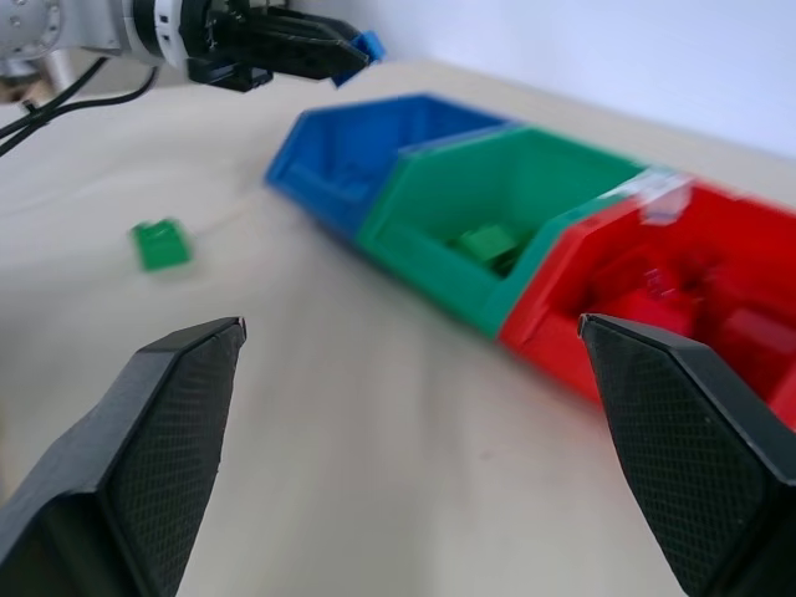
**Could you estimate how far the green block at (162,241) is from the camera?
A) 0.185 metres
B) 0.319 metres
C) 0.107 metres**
B) 0.319 metres

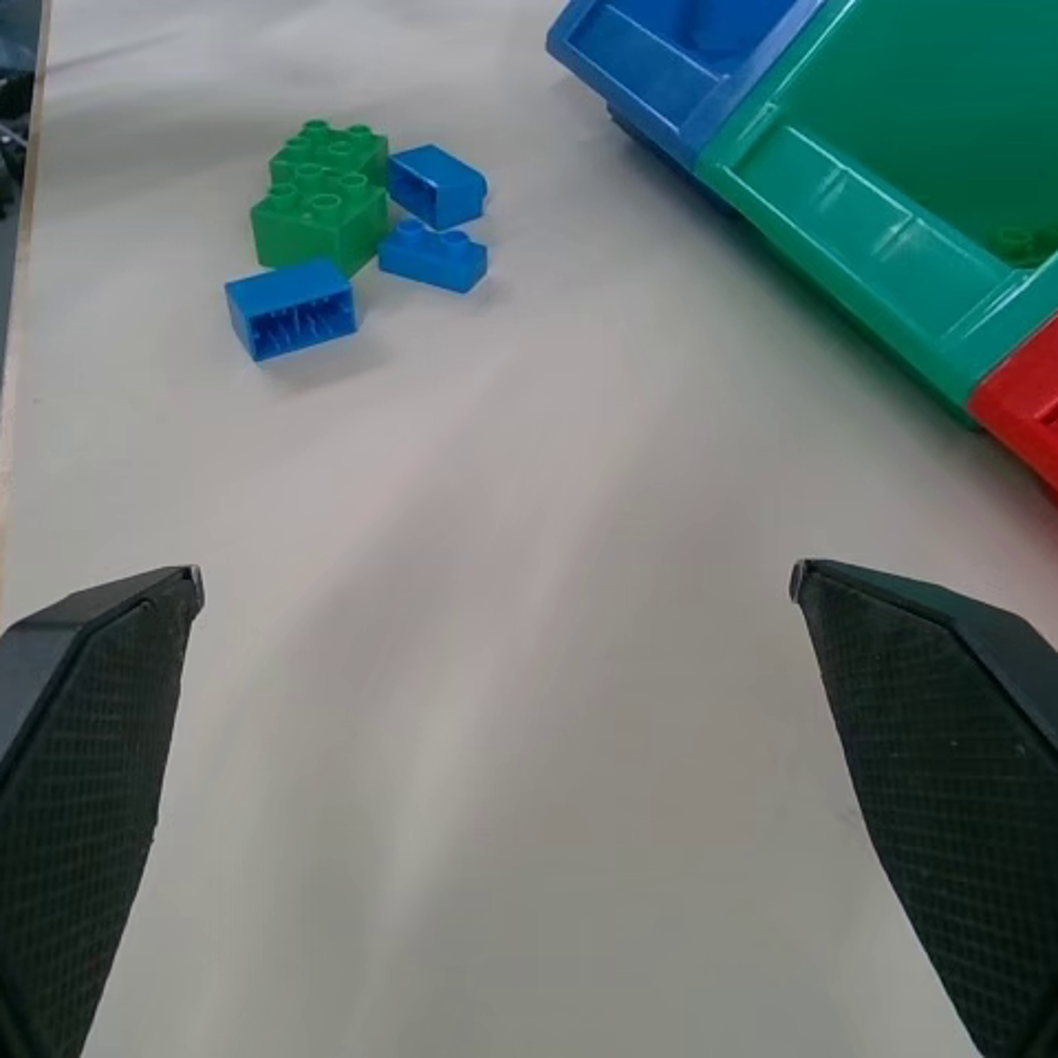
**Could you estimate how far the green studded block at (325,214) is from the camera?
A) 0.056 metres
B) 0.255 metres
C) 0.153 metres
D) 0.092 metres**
B) 0.255 metres

